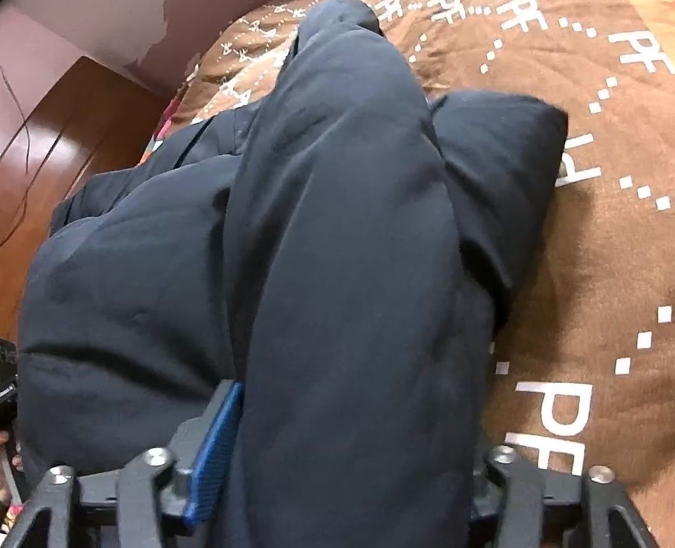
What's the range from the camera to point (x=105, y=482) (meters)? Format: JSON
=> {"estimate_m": 0.065}
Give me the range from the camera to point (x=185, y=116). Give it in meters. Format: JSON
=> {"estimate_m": 0.692}
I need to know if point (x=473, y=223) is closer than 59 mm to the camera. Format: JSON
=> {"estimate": false}
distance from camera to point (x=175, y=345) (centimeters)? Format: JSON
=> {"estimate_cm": 12.6}
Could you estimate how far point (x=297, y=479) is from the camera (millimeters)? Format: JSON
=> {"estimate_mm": 74}
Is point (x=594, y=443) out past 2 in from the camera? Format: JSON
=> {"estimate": true}
